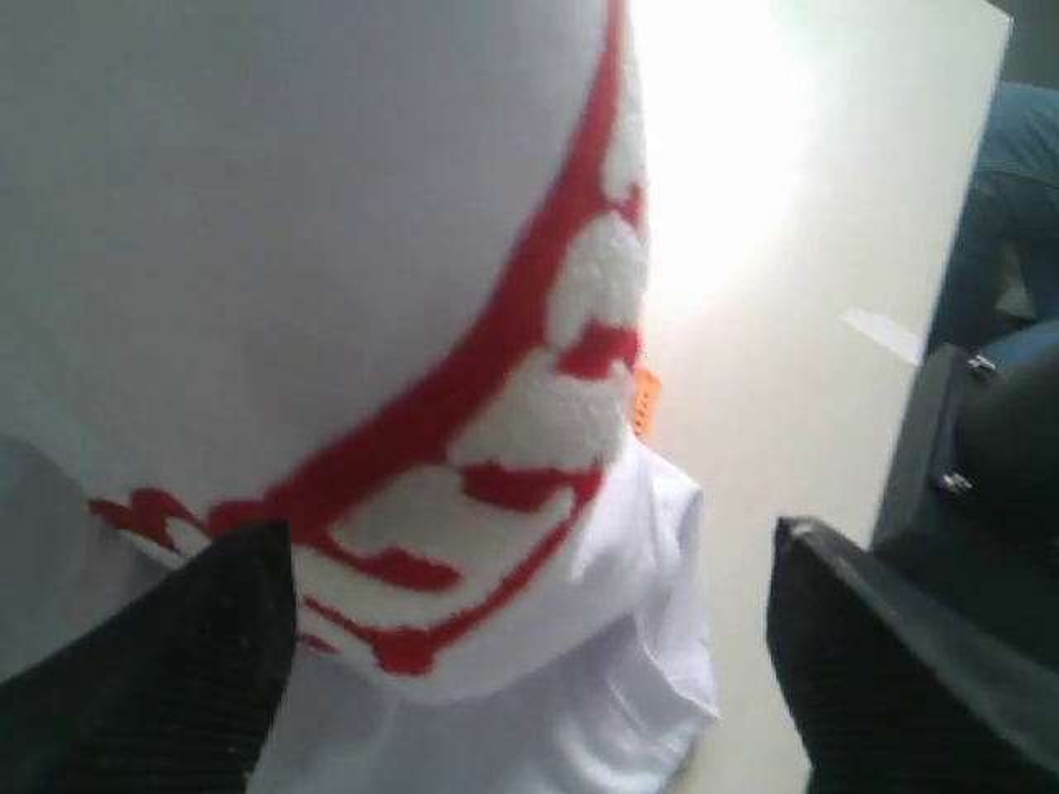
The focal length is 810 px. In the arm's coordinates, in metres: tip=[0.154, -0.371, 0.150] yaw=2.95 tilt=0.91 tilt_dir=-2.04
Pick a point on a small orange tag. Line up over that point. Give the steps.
Small orange tag: at (649, 384)
Where the gripper would land: (354, 702)
Gap right in the picture ≈ 0.112 m
Gap up in the picture ≈ 0.130 m
Picture right, in the arm's axes = (cos(yaw), sin(yaw)) = (cos(2.95), sin(2.95)) = (-0.982, 0.190)
Picture up, in the arm's axes = (-sin(yaw), cos(yaw)) = (-0.190, -0.982)
Move = gap right · picture right + gap up · picture up = 0.112 · (-0.982, 0.190) + 0.130 · (-0.190, -0.982) = (-0.135, -0.106) m
New position = tip + move = (0.154, -0.371) + (-0.135, -0.106) = (0.019, -0.477) m
Length of the move = √((-0.135)² + (-0.106)²) = 0.172 m
Lined up before moving (within 0.02 m)? 0.172 ≥ 0.02, so no
